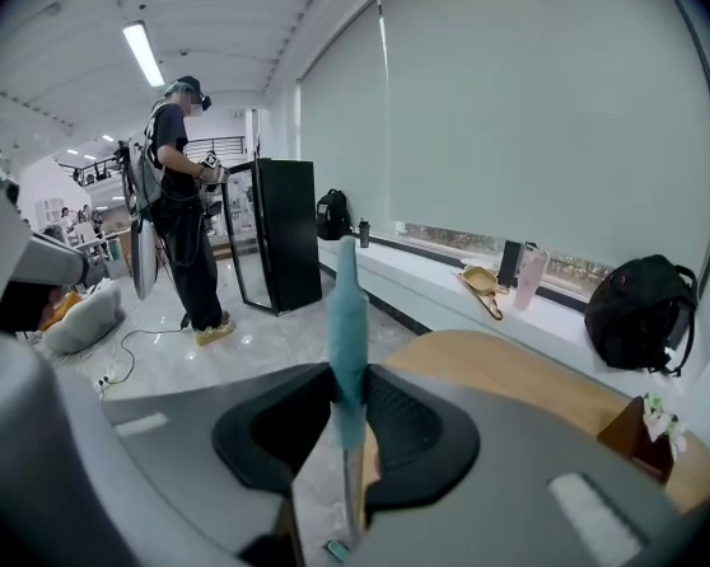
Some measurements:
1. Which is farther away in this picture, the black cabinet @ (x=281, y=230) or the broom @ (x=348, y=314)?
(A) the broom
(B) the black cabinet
(B)
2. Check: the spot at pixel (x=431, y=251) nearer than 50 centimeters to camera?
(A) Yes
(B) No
(B)
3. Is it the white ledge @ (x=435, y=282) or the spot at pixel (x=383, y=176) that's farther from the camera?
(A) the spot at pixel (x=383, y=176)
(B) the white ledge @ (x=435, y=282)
(A)
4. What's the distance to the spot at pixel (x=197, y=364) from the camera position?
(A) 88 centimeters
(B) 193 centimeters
(A)
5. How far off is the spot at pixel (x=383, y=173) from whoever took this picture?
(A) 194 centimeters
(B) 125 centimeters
(B)
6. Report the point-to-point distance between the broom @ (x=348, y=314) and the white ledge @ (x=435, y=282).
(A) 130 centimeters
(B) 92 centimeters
(B)
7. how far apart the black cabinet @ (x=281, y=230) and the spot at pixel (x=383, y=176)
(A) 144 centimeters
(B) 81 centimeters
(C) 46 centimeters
(B)
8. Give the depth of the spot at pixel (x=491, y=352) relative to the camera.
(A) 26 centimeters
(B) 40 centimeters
(B)
